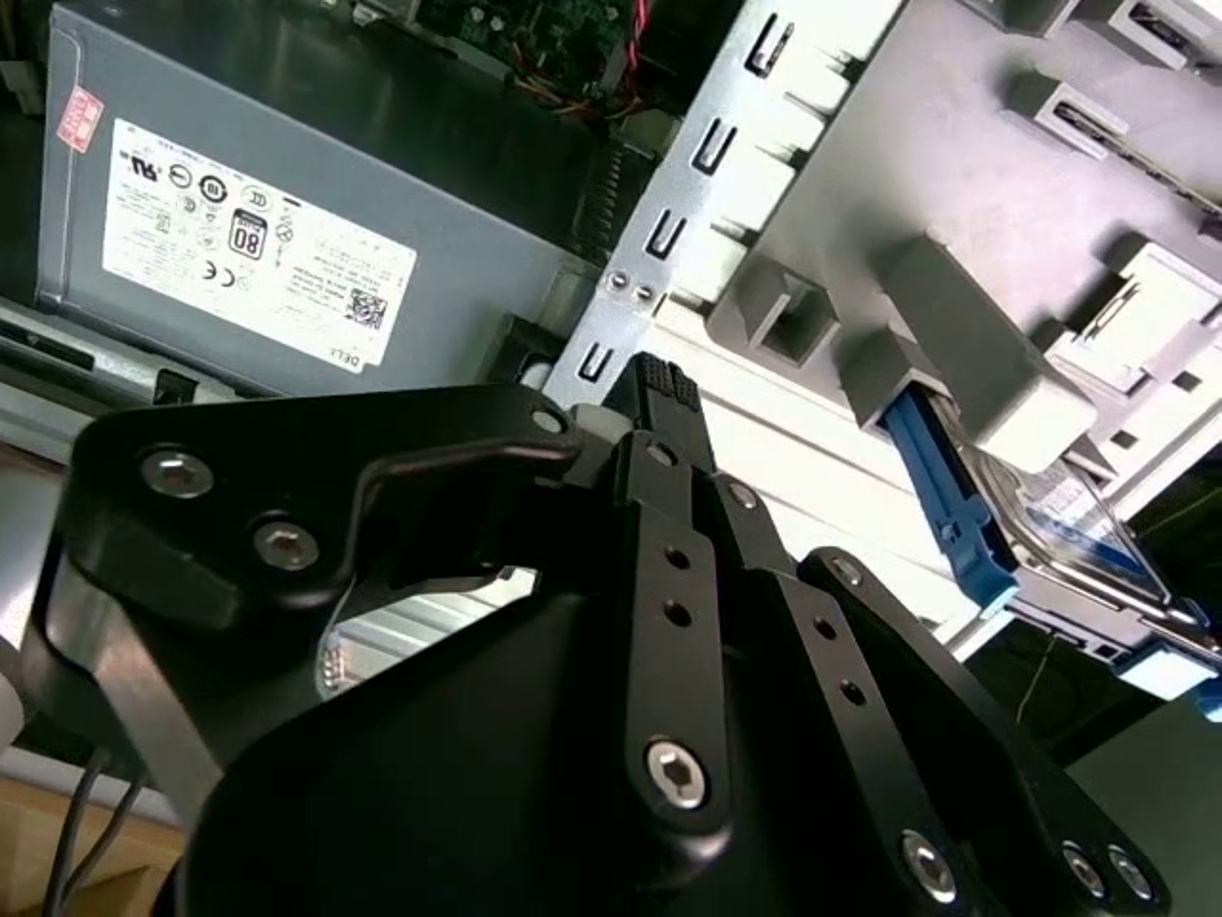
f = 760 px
Compute the real length of the white sticker at (201,234). (Unit: mm) Return JSON. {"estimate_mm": 77}
